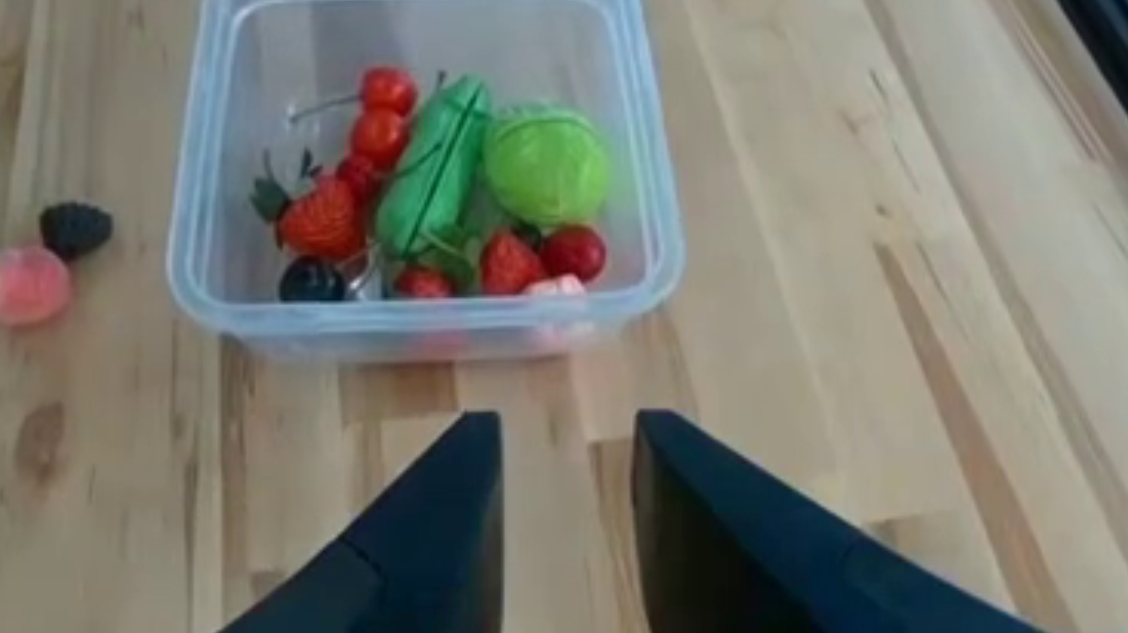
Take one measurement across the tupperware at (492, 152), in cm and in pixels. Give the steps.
Physical size ~ 17.1 cm
Edges: (179, 162), (665, 147)
Apparent size = sqrt((665 - 179)**2 + (162 - 147)**2) = 486 px
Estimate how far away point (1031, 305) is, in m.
0.397
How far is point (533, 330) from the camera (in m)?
0.354
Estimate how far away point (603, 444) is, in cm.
36.4
